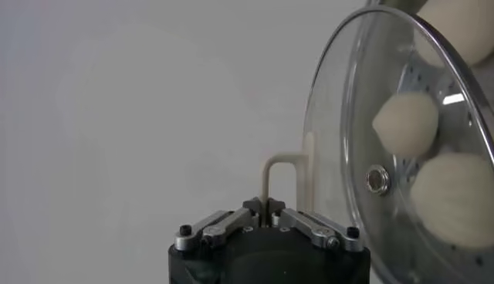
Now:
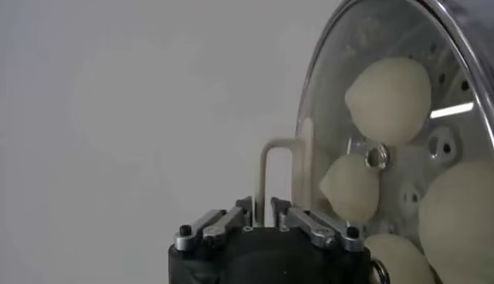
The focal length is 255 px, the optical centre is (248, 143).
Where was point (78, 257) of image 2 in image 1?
[125, 214]
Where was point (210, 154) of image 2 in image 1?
[247, 117]
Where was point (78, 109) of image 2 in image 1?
[120, 74]
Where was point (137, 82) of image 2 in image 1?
[174, 47]
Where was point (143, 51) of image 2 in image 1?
[180, 17]
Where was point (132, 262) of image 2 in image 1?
[174, 220]
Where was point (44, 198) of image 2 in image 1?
[92, 159]
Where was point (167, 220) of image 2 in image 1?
[207, 180]
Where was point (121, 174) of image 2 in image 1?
[162, 136]
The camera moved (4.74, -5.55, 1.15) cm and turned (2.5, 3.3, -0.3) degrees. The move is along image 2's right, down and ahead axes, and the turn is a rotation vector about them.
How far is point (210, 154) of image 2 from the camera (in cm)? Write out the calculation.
In image 1: (247, 117)
Lens distortion: small
Without the rotation = (247, 117) rotated by (-2.5, -3.3, 0.3) degrees = (232, 128)
Disparity in y = 128 - 154 = -26 px
Pixels from centre = 128 - 143 = -15 px
Depth = (focal length × move down - pixels from centre × move ahead) / disparity = (255 × (-5.55) - (-15) × 1.15) / (-26) = (-1415.25 - (-17.25)) / (-26) = -1398 / (-26) = 53.8 cm
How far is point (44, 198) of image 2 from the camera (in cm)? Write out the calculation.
In image 1: (92, 159)
Lens distortion: small
Without the rotation = (92, 159) rotated by (-2.5, -3.3, 0.3) degrees = (70, 170)
Disparity in y = 170 - 198 = -28 px
Pixels from centre = 170 - 143 = 27 px
Depth = (focal length × move down - pixels from centre × move ahead) / disparity = (255 × (-5.55) - 27 × 1.15) / (-28) = (-1415.25 - 31.05) / (-28) = -1446.3 / (-28) = 51.7 cm
